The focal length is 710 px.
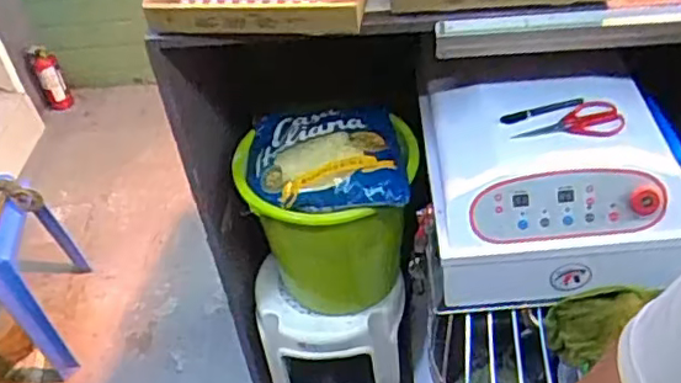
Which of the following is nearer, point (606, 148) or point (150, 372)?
point (606, 148)

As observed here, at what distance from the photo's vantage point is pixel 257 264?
1457mm

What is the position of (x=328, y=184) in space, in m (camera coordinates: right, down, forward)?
(-0.021, -0.012, 1.196)

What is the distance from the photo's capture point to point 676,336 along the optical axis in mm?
374

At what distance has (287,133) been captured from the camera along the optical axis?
130.1 centimetres

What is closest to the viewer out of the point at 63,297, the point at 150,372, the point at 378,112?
the point at 378,112

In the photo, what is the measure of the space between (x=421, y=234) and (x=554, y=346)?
268mm

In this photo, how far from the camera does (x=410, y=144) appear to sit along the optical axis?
1.332 metres

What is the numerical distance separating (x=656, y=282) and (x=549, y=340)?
0.179 meters

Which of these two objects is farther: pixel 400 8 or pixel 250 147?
pixel 250 147

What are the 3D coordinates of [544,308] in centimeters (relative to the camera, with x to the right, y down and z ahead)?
(31.4, 17.9, 109.1)

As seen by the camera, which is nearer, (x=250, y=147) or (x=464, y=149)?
(x=464, y=149)

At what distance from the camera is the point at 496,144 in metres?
1.057

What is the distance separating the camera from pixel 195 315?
2035mm

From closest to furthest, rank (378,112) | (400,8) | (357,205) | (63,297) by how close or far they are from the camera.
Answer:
(400,8), (357,205), (378,112), (63,297)

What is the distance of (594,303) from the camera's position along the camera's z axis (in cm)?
103.5

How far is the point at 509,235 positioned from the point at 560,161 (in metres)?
0.132

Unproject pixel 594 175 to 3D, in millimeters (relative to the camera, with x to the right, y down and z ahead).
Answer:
(358, -23, 1002)

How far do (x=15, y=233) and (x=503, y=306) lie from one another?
1.276 m

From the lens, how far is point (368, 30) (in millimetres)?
1027

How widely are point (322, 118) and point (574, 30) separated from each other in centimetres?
47.6

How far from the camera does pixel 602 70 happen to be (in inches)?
42.30

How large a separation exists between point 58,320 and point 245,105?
113.7 centimetres
